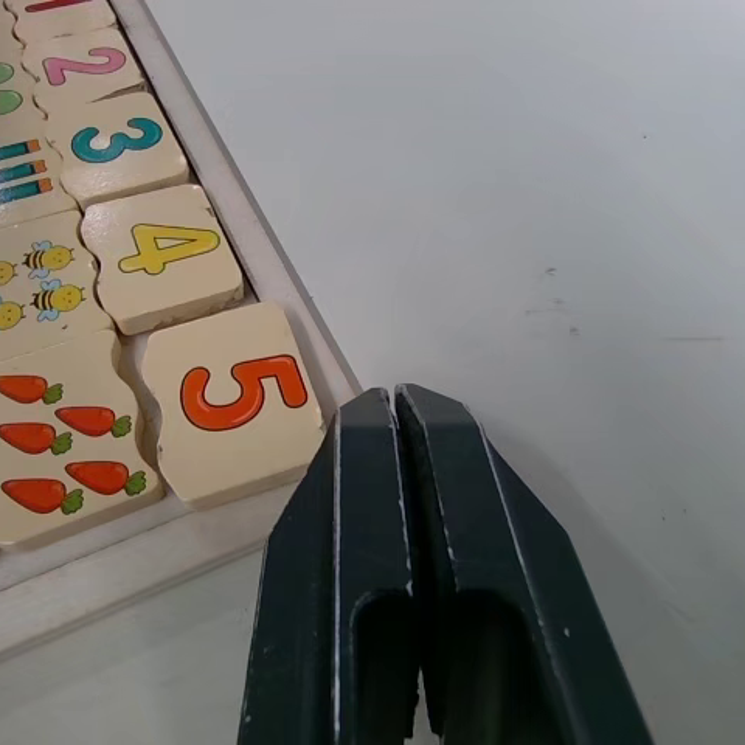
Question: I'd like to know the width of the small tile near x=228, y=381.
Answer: Probably around 3 cm.

